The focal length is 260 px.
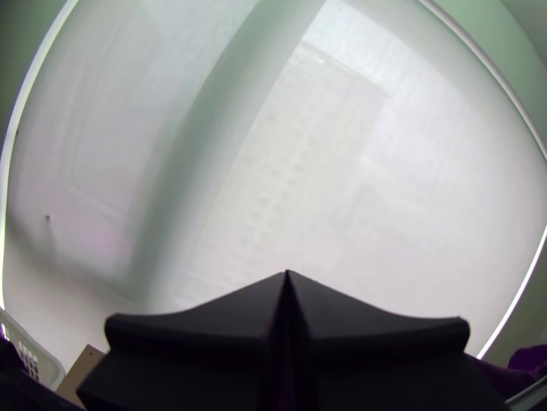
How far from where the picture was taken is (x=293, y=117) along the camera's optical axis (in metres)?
0.51

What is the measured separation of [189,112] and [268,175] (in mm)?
207

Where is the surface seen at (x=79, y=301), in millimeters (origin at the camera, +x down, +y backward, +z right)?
(250, -522, -521)

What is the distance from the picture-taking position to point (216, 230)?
53.7 cm

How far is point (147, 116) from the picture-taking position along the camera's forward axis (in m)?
0.47

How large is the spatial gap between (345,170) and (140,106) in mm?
456

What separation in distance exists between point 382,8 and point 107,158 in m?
0.73

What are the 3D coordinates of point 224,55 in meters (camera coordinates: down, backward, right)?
(-0.305, -0.468, -0.103)

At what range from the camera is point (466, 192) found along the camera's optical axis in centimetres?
59.7

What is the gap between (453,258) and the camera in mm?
635

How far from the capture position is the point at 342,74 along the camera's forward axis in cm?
50.3

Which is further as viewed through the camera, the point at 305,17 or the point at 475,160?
the point at 475,160

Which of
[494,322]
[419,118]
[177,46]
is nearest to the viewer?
[177,46]

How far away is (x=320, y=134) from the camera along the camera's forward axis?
525 mm

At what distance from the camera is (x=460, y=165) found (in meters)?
0.58

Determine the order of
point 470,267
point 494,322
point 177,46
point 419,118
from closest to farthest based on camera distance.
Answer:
point 177,46
point 419,118
point 470,267
point 494,322

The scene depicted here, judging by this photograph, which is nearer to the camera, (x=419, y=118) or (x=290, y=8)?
(x=290, y=8)

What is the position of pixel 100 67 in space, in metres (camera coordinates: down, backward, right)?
(-0.307, -0.430, -0.388)

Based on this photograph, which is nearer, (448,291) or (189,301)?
(189,301)

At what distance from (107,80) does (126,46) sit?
84 millimetres

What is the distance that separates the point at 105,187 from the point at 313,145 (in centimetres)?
45.8

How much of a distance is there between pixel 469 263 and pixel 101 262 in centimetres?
104.2

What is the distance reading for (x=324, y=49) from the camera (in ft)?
1.60
